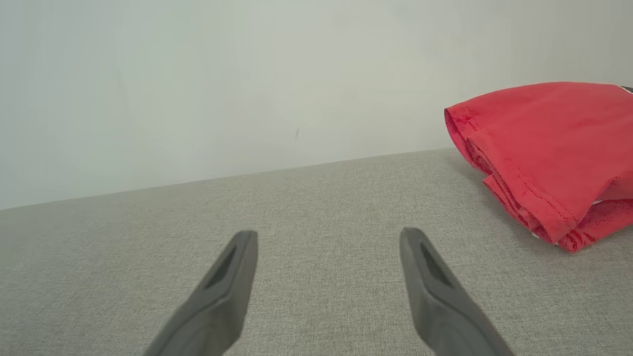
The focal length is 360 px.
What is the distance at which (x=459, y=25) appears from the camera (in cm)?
55.7

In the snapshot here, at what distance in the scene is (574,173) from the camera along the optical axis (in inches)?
9.06

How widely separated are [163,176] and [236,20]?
30.6 centimetres

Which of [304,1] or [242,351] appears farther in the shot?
[304,1]

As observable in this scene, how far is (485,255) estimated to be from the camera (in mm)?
241

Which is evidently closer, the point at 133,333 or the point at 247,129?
the point at 133,333

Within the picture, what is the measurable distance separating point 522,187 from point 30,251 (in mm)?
456

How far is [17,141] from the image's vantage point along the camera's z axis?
2.285 feet

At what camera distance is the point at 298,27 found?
583mm

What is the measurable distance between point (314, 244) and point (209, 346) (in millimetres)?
222

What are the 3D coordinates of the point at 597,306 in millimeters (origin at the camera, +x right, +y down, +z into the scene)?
(164, 74, 188)

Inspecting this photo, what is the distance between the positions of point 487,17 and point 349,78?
0.222 metres

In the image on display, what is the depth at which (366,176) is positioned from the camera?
0.410 meters

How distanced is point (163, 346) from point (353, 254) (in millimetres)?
214

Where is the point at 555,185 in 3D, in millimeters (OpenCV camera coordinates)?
(161, 4, 233)

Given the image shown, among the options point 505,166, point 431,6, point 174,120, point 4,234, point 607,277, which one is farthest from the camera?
point 174,120

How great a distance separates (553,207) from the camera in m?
0.221

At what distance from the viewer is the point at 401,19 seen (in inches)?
22.22

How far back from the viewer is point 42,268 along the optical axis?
0.330m

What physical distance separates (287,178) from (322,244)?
0.163 metres

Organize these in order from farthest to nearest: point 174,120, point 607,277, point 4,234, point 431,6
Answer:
point 174,120
point 431,6
point 4,234
point 607,277

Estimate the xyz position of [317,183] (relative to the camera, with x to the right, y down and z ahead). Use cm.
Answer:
(0.2, 0.6, 40.8)

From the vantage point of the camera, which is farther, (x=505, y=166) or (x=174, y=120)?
(x=174, y=120)
